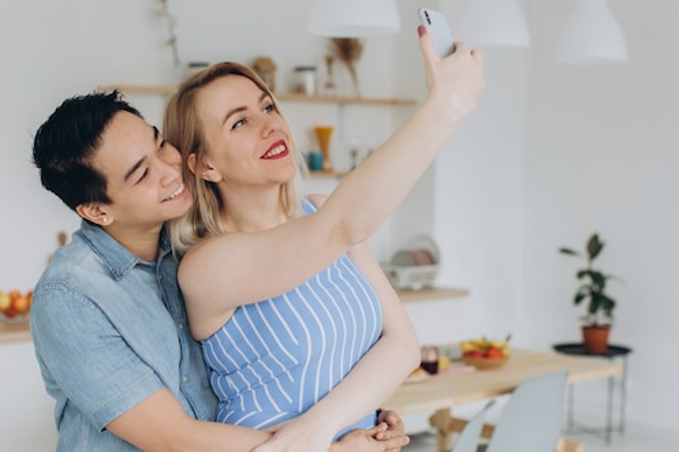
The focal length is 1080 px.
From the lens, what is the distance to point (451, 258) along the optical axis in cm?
637

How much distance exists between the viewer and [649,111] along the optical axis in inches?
243

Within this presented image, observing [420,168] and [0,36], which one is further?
[0,36]

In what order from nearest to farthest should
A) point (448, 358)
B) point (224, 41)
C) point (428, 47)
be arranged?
1. point (428, 47)
2. point (448, 358)
3. point (224, 41)

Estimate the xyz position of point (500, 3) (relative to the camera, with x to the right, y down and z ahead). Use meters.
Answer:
(0.59, -0.81, 3.99)

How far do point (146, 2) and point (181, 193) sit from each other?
400cm

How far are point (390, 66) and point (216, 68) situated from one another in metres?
4.81

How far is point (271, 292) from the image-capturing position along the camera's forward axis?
155 centimetres

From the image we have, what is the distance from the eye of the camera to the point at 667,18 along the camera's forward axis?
239 inches

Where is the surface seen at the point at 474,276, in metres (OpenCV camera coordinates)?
(0.82, 0.31, 6.55)

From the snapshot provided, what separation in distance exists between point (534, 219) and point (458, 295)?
1.12m

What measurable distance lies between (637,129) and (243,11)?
2336 mm

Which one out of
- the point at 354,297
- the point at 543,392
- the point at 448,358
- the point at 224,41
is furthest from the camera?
the point at 224,41

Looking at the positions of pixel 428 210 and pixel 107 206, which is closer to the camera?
pixel 107 206

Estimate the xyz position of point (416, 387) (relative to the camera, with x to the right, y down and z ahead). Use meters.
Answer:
(0.27, 0.56, 3.75)

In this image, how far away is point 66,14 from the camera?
16.8 ft

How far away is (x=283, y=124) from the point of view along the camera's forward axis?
67.0 inches

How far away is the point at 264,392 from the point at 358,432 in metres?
0.16

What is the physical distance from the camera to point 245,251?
5.10ft

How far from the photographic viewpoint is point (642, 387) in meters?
6.21

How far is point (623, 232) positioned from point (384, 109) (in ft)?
5.14

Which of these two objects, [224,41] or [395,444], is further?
[224,41]

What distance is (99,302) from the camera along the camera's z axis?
1516mm
